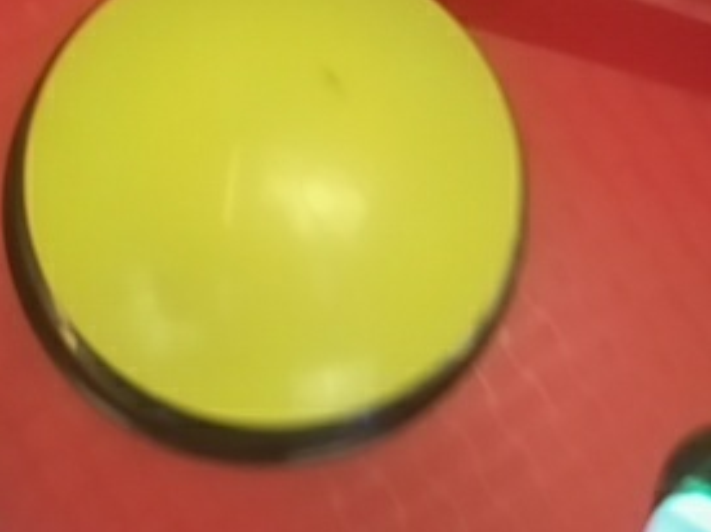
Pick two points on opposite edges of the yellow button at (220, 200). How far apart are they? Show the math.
True size: about 7.2 cm
Edges: (11, 200), (523, 200)
Size in pixels = 523 - 11 = 512 px
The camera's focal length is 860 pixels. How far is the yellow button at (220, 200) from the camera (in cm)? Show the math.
Distance from the camera = focal length * true size / size in pixels = 860 * 7.2 / 512 = 12.1 cm
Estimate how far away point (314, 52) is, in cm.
11.7
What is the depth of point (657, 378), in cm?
15.7
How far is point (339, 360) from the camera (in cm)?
11.7
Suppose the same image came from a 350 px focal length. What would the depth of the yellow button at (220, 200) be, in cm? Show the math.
Distance from the camera = focal length * true size / size in pixels = 350 * 7.2 / 512 = 4.9 cm
